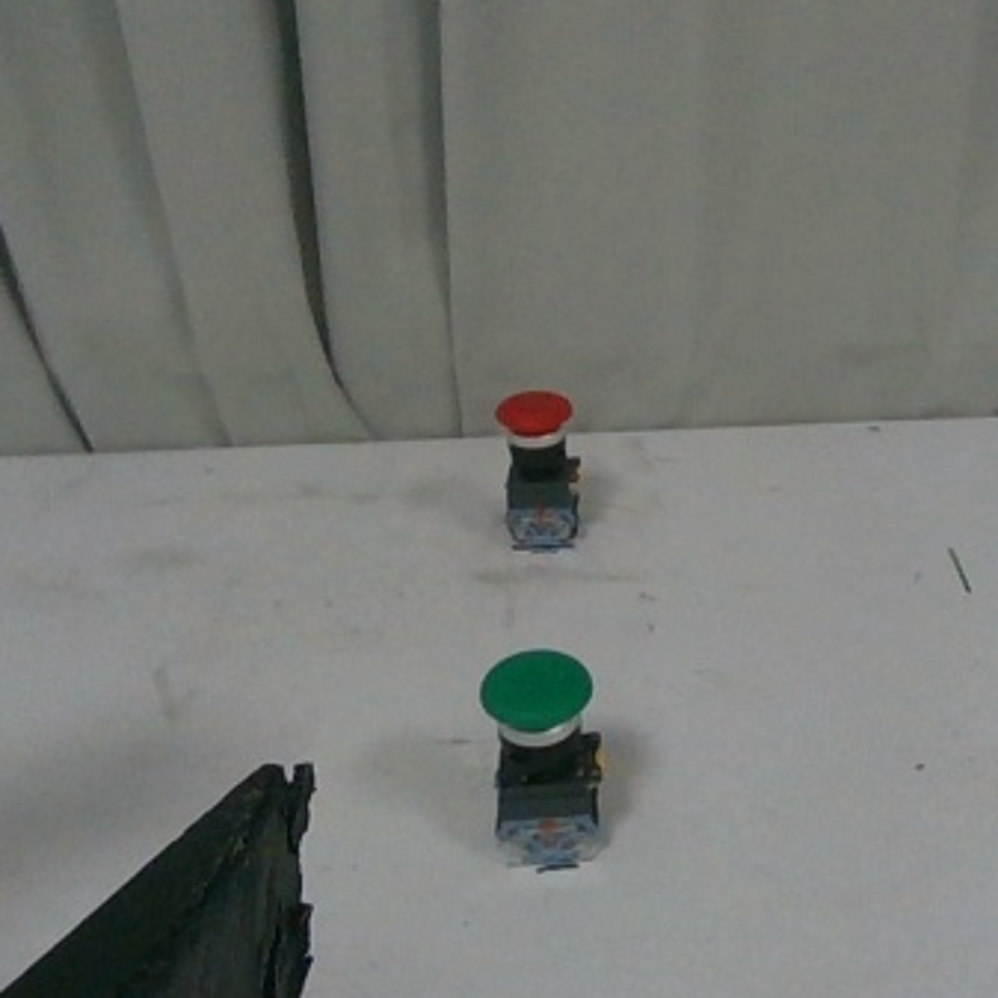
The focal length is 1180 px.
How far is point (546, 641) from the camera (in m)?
0.548
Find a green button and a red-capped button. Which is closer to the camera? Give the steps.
Green button: pixel (537, 691), depth ≈ 40.0 cm
Red-capped button: pixel (531, 416), depth ≈ 58.4 cm
Compare the depths: 40.0 < 58.4
Closer to the camera: green button
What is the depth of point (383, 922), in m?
0.412
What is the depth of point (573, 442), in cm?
71.2
